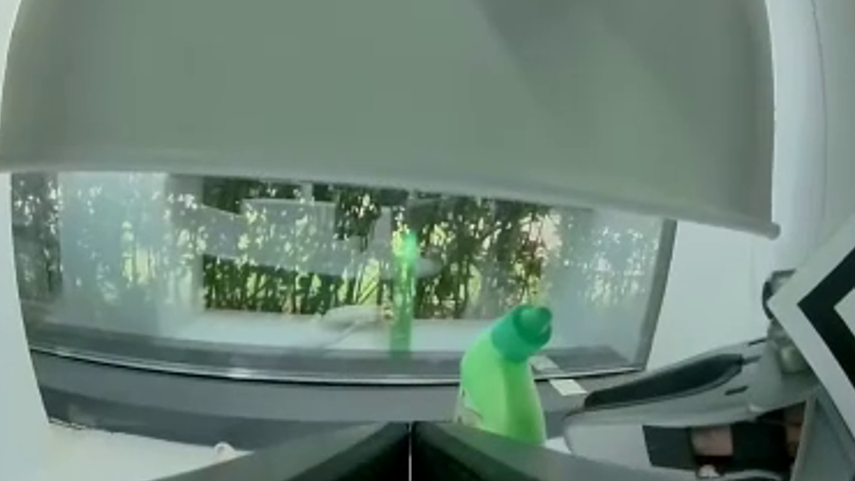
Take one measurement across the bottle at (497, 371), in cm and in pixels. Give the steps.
True size ≈ 4.9 cm
Edges: (460, 369), (532, 374)
Apparent size = sqrt((532 - 460)^2 + (374 - 369)^2) = 72 px
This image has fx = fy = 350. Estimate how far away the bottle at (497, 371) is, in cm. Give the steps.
Distance = focal length * true size / apparent size = 350 * 4.9 / 72 = 23.8 cm
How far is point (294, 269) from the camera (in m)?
0.504
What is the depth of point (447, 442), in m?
0.091
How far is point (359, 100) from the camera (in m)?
0.223
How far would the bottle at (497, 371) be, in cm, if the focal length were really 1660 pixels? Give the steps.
Distance = focal length * true size / apparent size = 1660 * 4.9 / 72 = 113.0 cm
